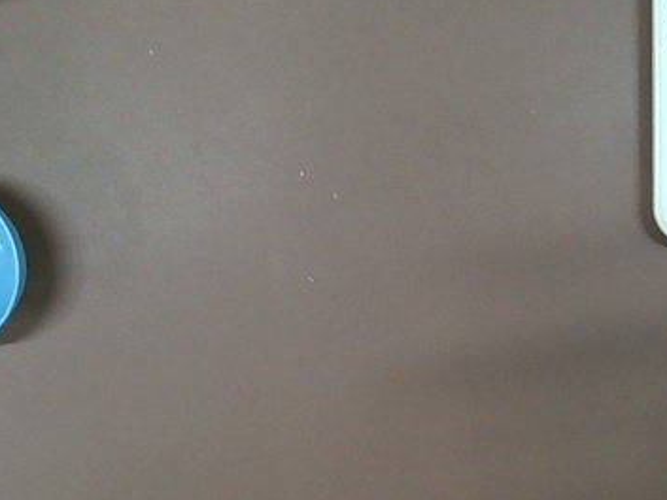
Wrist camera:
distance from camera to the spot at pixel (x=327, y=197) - 0.607 meters
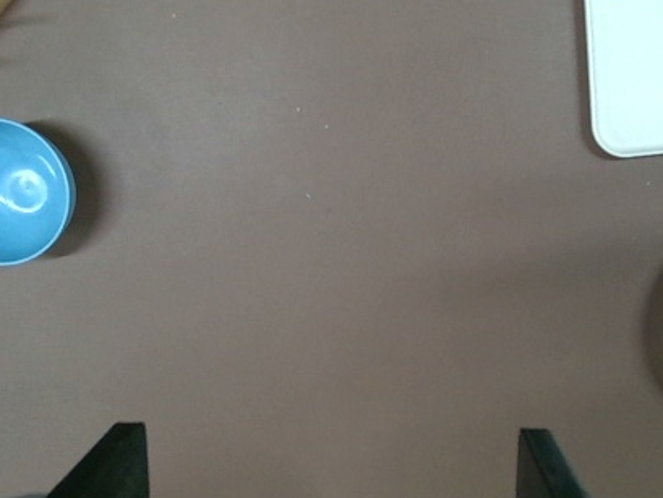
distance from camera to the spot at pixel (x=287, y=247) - 0.641 meters
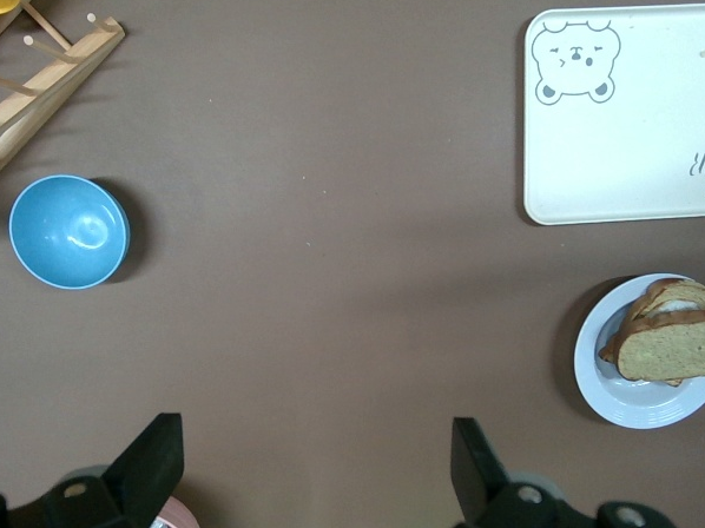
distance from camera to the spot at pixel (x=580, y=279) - 0.632 meters
